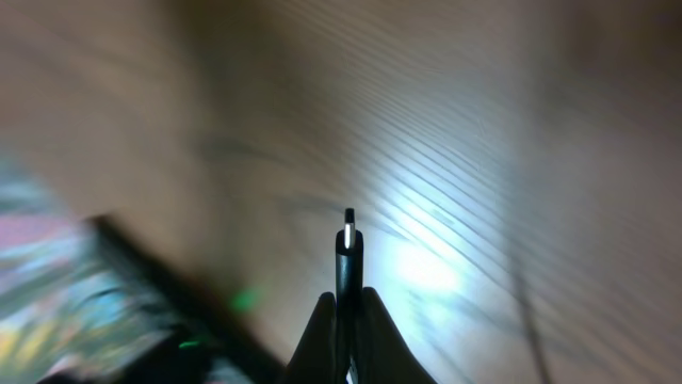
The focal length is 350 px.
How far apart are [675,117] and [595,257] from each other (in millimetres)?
67

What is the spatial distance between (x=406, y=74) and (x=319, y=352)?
0.465ft

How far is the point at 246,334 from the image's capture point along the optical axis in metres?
0.307

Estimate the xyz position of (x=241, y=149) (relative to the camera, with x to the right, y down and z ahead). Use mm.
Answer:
(-65, -27, 233)

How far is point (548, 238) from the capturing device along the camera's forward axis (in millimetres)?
168

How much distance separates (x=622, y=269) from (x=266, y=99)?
0.204 metres

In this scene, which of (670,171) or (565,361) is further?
(565,361)

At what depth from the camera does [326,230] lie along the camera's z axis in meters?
0.227

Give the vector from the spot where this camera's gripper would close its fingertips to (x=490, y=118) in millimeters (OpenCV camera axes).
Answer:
(71, -68, 64)

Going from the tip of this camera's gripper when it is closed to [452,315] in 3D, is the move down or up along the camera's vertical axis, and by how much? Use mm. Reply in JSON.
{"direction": "down", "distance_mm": 41}

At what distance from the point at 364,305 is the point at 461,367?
172 millimetres

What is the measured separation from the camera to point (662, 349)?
0.536ft

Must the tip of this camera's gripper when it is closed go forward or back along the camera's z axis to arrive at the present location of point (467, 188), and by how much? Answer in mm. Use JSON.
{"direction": "forward", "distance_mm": 82}

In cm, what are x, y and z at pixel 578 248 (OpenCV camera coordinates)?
(11.5, 2.8, 16.3)

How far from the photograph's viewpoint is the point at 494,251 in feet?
0.598

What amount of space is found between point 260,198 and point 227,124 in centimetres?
5.5

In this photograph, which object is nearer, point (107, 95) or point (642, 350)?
point (642, 350)

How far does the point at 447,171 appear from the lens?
17.8cm

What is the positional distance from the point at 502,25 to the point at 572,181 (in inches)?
2.97

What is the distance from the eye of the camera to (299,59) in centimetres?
19.2

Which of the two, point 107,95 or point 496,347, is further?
point 107,95

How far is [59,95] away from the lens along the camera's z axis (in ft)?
0.991

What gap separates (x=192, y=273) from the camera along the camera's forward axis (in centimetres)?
30.9

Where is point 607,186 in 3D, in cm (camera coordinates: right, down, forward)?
(11.7, -0.2, 14.8)

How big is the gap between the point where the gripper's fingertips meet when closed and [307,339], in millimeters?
26

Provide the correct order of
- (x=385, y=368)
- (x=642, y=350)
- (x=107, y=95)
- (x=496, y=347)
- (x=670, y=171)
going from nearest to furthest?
1. (x=385, y=368)
2. (x=670, y=171)
3. (x=642, y=350)
4. (x=496, y=347)
5. (x=107, y=95)

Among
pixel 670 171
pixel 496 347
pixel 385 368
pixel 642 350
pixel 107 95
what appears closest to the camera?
pixel 385 368
